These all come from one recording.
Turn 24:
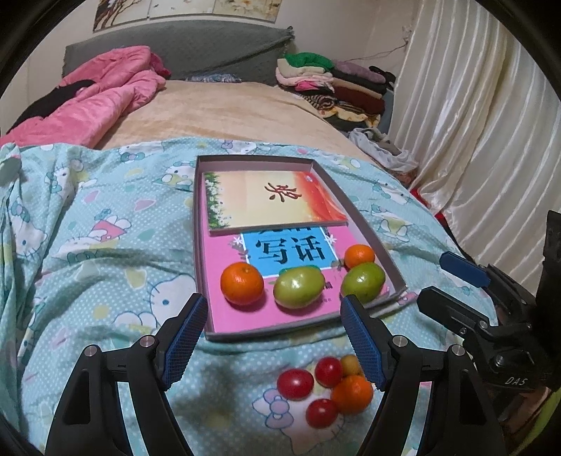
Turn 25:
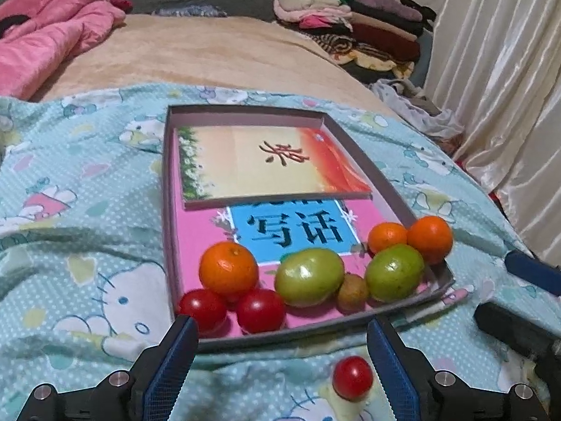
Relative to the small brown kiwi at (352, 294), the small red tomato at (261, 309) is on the left in the image.
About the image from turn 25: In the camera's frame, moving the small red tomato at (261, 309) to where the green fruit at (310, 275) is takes 0.031 m right, 0.018 m up and 0.019 m forward.
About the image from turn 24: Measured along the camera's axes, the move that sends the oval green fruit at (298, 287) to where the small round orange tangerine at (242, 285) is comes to 0.050 m left, 0.003 m up and 0.008 m back.
